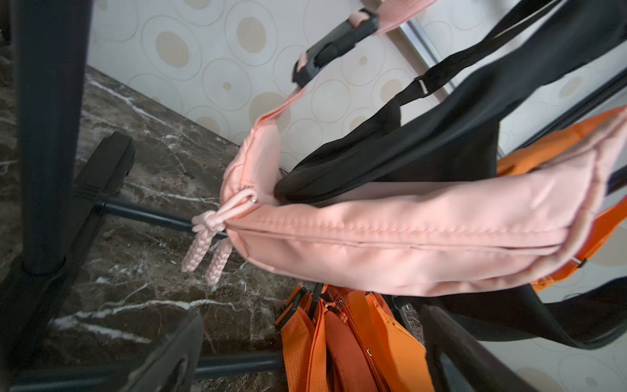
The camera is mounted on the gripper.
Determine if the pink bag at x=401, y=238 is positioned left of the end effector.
No.
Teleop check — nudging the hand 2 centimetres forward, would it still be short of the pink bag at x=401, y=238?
Yes.
